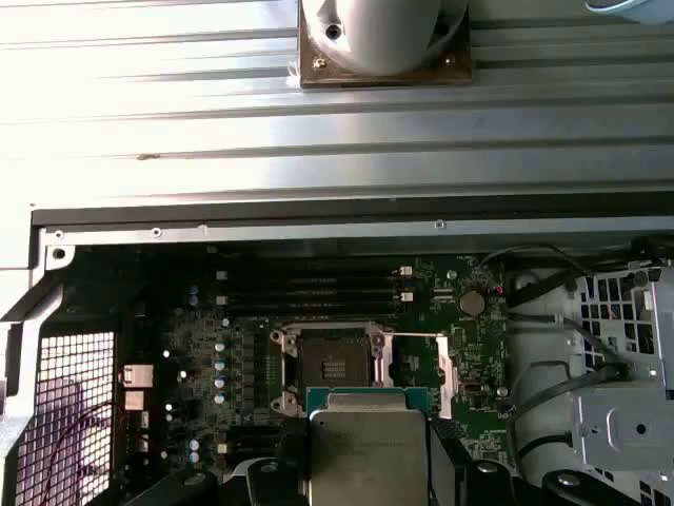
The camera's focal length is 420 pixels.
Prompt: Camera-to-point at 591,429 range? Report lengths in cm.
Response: 24.9

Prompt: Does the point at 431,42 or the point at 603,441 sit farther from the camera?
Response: point at 431,42

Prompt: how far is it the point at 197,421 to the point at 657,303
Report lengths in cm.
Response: 34.3

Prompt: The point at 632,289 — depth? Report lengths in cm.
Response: 28.0

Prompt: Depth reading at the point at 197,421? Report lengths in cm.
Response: 33.8

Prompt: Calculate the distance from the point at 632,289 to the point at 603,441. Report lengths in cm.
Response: 10.2

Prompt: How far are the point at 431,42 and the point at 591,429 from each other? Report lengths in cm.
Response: 31.3

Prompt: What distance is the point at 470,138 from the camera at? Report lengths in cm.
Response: 37.1

